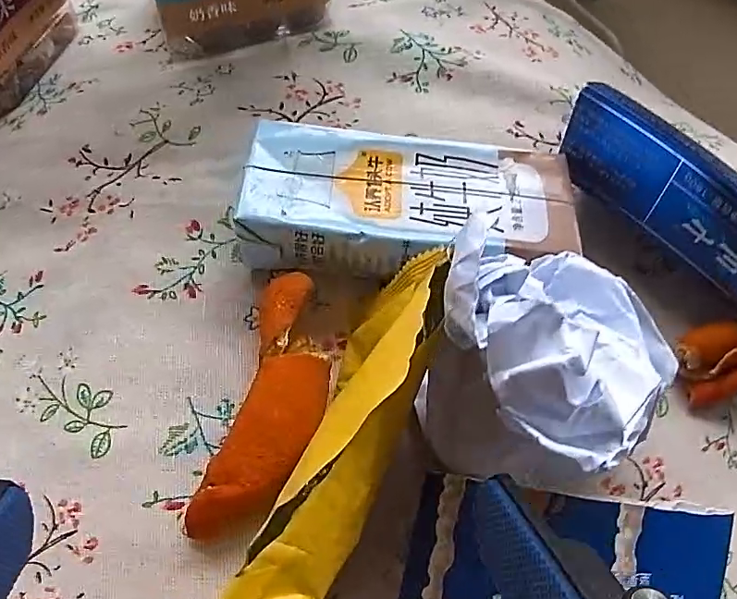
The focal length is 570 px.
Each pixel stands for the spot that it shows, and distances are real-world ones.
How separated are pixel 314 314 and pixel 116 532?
0.101m

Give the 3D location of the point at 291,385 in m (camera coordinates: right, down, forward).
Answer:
(-0.022, 0.025, 0.165)

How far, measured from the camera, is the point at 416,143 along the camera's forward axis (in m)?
0.201

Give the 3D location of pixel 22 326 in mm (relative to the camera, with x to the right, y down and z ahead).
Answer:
(-130, 9, 188)

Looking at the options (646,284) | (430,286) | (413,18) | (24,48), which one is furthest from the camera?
(413,18)

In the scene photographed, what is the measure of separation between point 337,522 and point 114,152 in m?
0.204

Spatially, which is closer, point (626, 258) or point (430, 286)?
point (430, 286)

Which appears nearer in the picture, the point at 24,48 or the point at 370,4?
the point at 24,48

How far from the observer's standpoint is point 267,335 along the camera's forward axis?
174 mm

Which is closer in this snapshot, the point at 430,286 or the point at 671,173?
the point at 430,286

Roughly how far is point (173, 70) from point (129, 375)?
0.547 feet

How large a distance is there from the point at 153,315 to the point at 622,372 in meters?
0.155

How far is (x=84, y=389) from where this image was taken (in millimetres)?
178

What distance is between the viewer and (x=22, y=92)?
25.4 centimetres

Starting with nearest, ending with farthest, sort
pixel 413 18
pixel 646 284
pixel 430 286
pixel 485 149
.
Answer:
pixel 430 286 → pixel 485 149 → pixel 646 284 → pixel 413 18

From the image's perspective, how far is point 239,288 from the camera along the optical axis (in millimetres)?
205

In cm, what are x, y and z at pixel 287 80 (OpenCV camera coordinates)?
(-3.6, -10.6, 26.1)

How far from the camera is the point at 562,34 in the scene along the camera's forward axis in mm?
328

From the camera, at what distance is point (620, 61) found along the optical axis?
0.366m

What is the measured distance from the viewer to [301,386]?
0.167 metres

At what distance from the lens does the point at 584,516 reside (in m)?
0.144

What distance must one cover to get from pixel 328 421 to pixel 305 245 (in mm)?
82

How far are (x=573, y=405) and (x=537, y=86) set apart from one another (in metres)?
0.212
